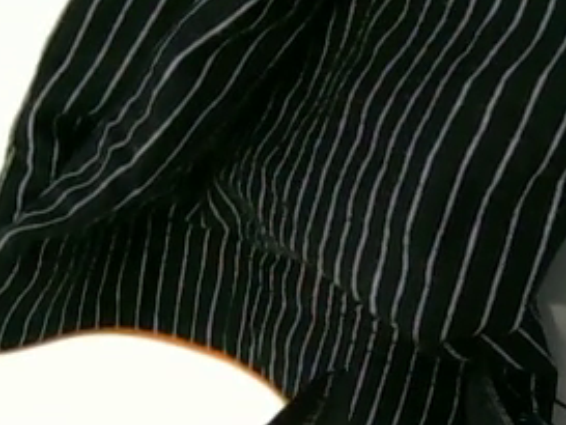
<question>How far is point [181, 36] from where the picture was taken? Measure in inches. Just the number.</question>
<answer>6.0</answer>
<question>Compute the depth of point [314, 115] in camera coordinates. Measure in inches. Just the number.</question>
<answer>6.0</answer>
<question>Looking at this photo, is point [513, 146] farther from the camera than point [303, 272]? Reply YES or NO.</question>
<answer>NO.</answer>
<question>How far into the scene is point [278, 307], counting from the camera? Measure in inches. Just the number.</question>
<answer>7.0</answer>
